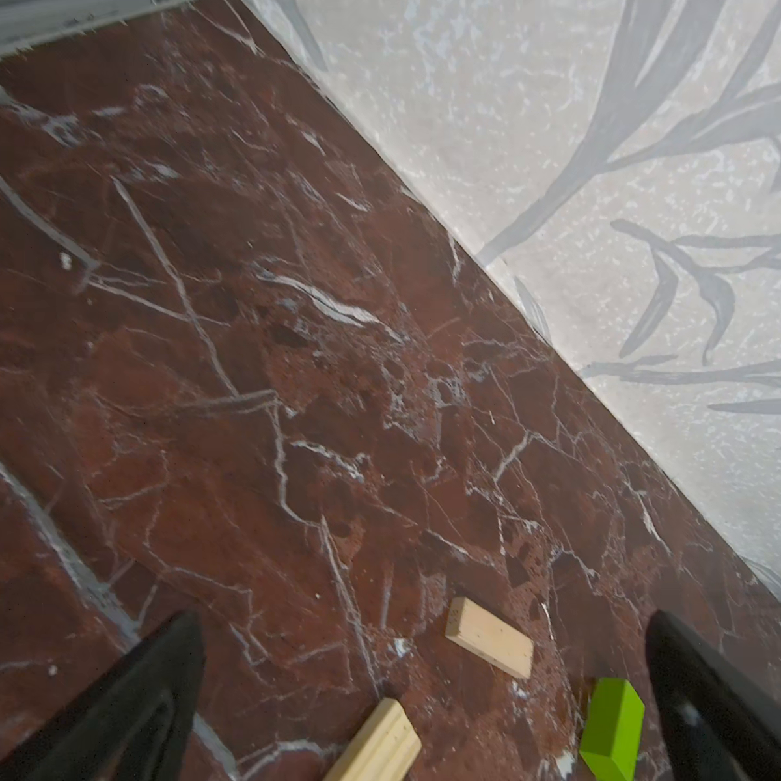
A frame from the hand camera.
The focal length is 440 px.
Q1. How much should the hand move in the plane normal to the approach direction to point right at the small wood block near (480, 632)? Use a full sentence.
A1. The alignment correction needed for the small wood block near (480, 632) in the tool frame is 3.9 centimeters to the right and 19.3 centimeters down.

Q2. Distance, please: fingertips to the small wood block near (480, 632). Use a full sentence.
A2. The distance separating the small wood block near (480, 632) from the fingertips is 24.2 centimeters.

